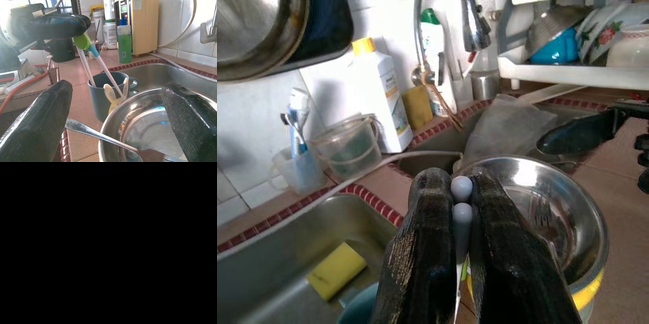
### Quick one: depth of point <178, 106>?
approximately 7.6 cm

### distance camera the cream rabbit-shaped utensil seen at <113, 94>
approximately 24.5 cm

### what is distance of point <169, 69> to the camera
approximately 61.0 cm

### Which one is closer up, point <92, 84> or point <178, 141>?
point <178, 141>

